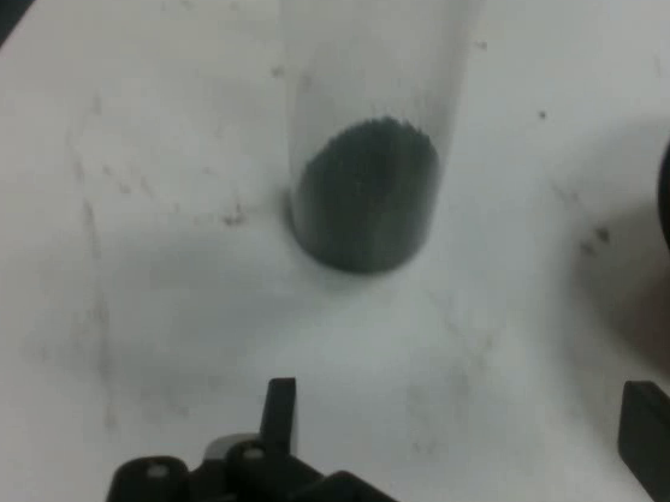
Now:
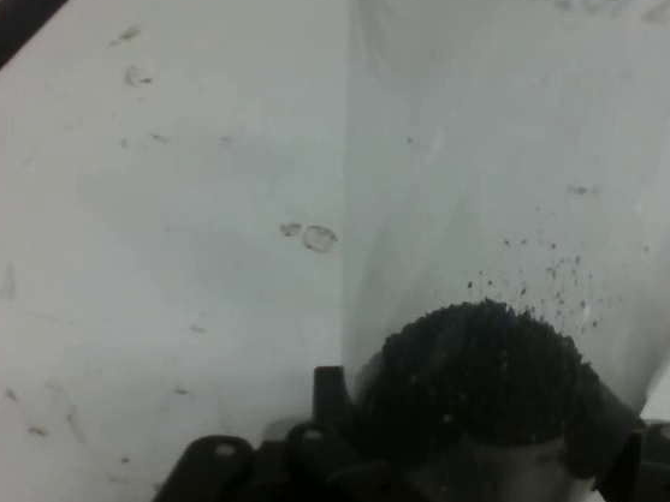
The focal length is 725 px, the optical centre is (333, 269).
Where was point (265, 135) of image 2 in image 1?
[259, 3]
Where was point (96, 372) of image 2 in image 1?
[155, 160]
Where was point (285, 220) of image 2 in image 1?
[272, 65]
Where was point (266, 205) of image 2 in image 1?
[259, 55]
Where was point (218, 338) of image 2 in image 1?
[228, 140]
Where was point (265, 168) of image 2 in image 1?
[259, 28]
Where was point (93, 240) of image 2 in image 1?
[145, 79]
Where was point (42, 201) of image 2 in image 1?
[109, 52]
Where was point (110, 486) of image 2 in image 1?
[168, 220]
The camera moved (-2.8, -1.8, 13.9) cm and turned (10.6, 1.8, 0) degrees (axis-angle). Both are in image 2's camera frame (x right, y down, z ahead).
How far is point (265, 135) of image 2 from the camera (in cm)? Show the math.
In image 1: (259, 3)
Lens distortion: small
Without the rotation = (259, 3) rotated by (-10.6, -1.8, 0) degrees = (240, 146)
Disparity in x = 240 - 265 = -25 px
Pixels from centre = 240 - 333 = -93 px
Depth = (focal length * move right - pixels from centre * move ahead) / disparity = (725 * (-2.8) - (-93) * 13.9) / (-25) = (-2030 - (-1292.7)) / (-25) = -737.3 / (-25) = 29.5 cm
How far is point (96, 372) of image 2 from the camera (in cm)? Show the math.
In image 1: (155, 160)
Lens distortion: small
Without the rotation = (155, 160) rotated by (-10.6, -1.8, 0) degrees = (133, 295)
Disparity in y = 295 - 372 = -77 px
Pixels from centre = 295 - 269 = 26 px
Depth = (focal length * move down - pixels from centre * move ahead) / disparity = (725 * (-1.8) - 26 * 13.9) / (-77) = (-1305 - 361.4) / (-77) = -1666.4 / (-77) = 21.6 cm
